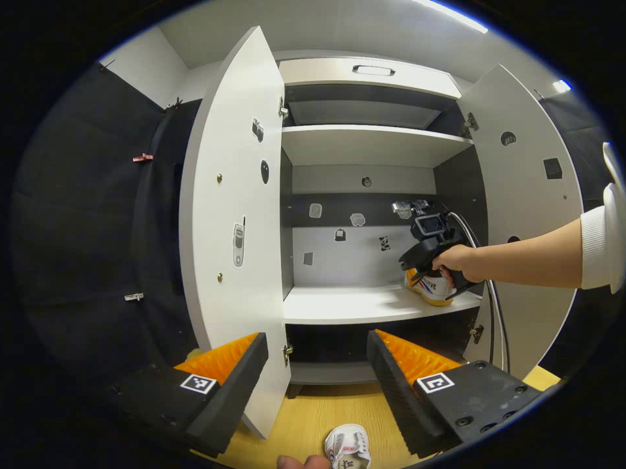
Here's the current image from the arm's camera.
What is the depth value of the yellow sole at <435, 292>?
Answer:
364 mm
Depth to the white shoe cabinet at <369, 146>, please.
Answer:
506 mm
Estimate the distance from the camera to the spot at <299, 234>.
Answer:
661 mm
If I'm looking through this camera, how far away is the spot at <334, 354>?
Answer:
474 mm
